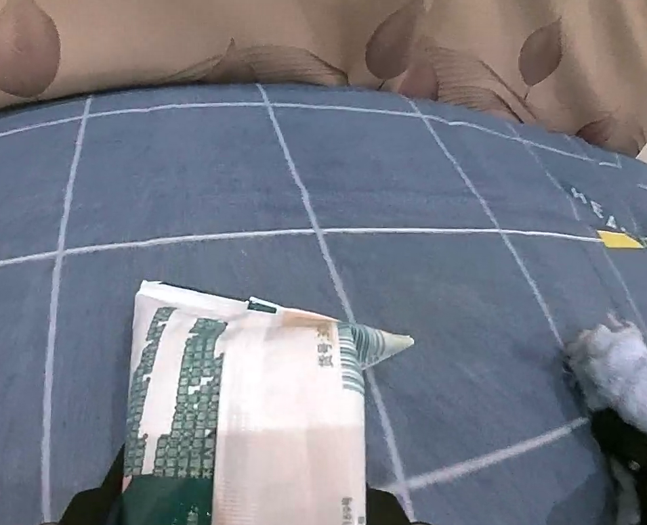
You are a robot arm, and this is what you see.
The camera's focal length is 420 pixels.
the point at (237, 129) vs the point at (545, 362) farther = The point at (237, 129).
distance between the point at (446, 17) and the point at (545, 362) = 11 in.
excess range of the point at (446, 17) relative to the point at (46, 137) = 4 in.
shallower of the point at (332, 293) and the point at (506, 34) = The point at (332, 293).
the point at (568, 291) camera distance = 9 in.
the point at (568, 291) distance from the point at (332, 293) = 6 in.
